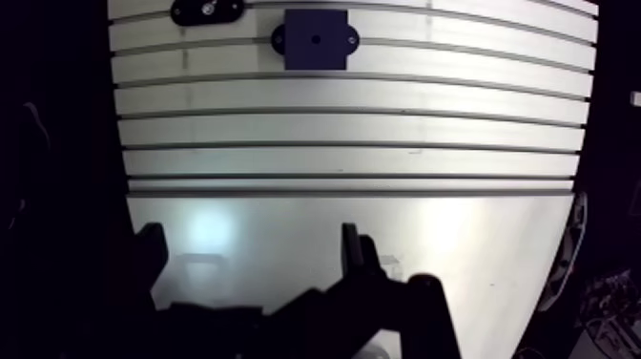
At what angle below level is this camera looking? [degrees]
69 degrees
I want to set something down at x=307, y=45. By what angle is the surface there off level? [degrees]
3 degrees
